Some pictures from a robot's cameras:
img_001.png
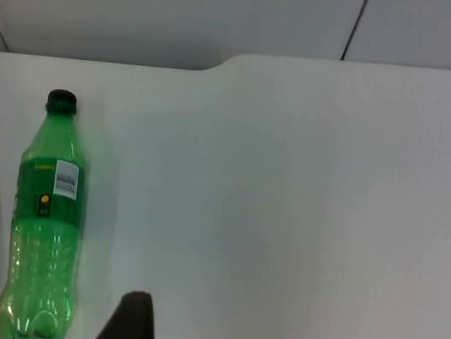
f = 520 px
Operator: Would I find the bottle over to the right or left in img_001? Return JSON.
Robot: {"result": "left"}
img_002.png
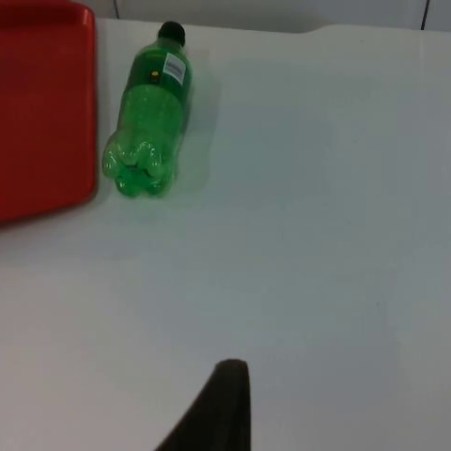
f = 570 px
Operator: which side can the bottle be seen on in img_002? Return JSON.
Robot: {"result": "left"}
